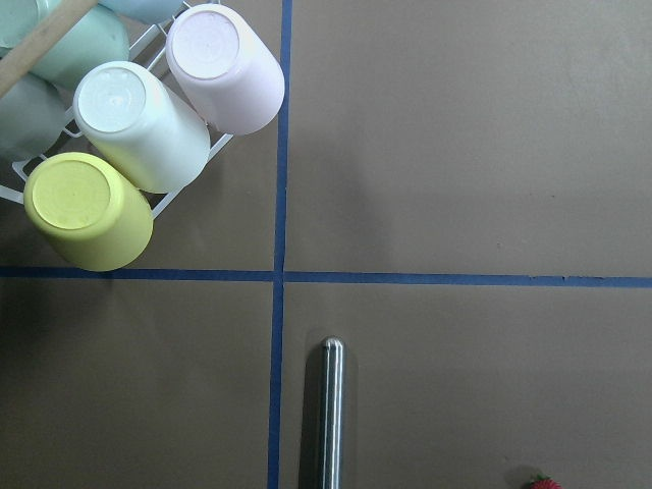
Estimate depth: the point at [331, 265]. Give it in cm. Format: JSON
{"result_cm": 44}

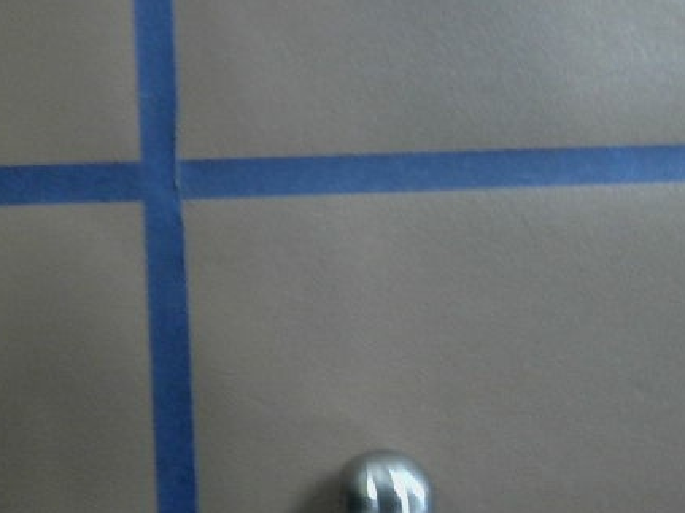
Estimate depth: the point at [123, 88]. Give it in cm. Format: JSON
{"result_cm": 18}

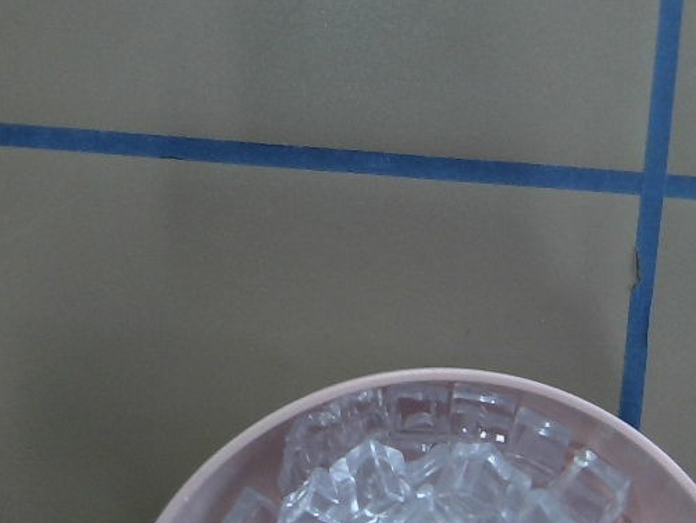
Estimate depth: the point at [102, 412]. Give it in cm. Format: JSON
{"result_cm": 29}

